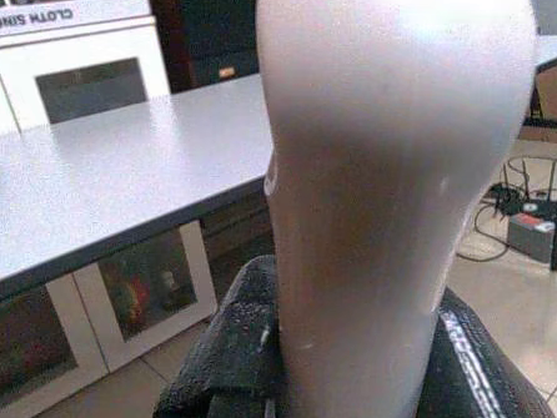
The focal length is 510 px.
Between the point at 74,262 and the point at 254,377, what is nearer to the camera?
the point at 254,377

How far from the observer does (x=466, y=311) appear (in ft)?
0.239

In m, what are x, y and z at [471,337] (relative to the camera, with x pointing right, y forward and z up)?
(0.026, 0.067, -0.017)

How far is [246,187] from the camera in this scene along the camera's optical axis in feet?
1.900

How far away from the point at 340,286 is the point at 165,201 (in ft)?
1.696

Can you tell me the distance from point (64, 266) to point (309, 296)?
1.526 ft

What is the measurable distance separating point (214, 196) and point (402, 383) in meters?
0.501

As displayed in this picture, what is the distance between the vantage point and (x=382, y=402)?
63 millimetres

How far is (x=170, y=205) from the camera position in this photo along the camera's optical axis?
0.542 metres

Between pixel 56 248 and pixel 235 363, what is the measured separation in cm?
47.3

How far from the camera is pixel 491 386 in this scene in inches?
2.36

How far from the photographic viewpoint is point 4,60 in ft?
3.408

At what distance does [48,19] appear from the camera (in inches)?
42.20

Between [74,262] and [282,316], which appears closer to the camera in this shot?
[282,316]

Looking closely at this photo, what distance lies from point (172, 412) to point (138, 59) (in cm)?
124.1

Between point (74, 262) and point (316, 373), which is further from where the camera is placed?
point (74, 262)

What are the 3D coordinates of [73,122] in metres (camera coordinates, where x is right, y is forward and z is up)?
(-0.421, 1.073, 0.175)

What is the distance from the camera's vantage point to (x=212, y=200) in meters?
0.555

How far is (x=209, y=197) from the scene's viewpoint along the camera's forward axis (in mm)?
551

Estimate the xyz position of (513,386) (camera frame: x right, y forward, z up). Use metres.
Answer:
(0.029, 0.061, -0.022)
